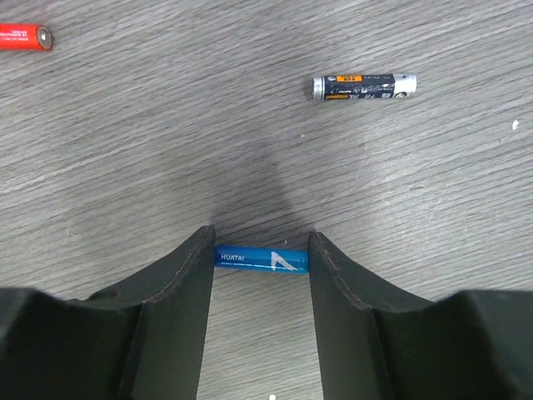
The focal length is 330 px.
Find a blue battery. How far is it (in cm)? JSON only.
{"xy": [261, 259], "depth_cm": 14.6}
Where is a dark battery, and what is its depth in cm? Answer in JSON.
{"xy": [364, 86], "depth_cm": 13.1}
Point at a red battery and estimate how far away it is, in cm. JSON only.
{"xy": [23, 37], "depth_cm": 13.2}
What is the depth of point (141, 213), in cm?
15.2
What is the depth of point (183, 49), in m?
0.140
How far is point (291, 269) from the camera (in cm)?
14.6
